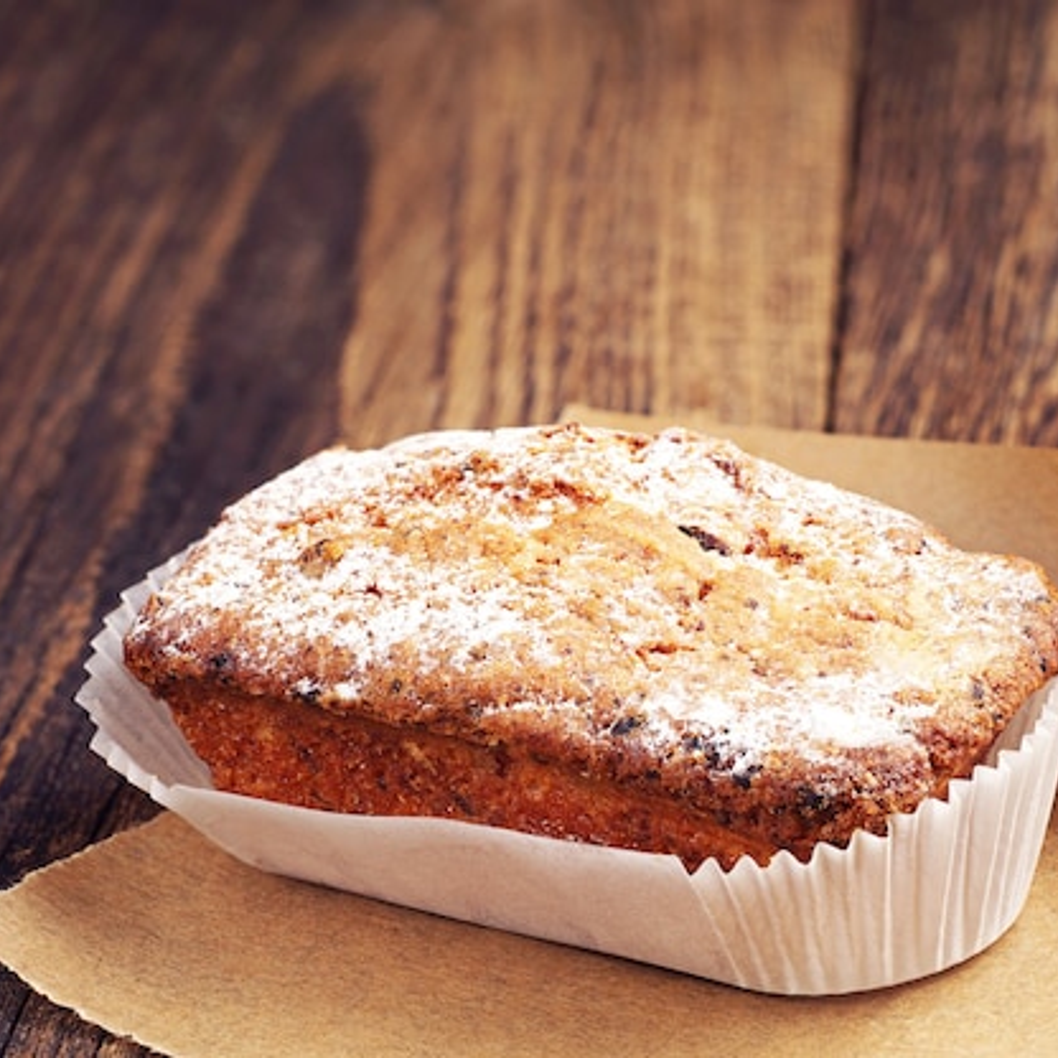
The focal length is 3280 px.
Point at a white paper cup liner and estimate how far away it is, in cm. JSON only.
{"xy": [626, 888], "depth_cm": 35.0}
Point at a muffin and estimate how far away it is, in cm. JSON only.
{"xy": [591, 647], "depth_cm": 35.8}
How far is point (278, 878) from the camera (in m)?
0.376
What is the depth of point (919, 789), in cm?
34.6
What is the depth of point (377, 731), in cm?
36.3
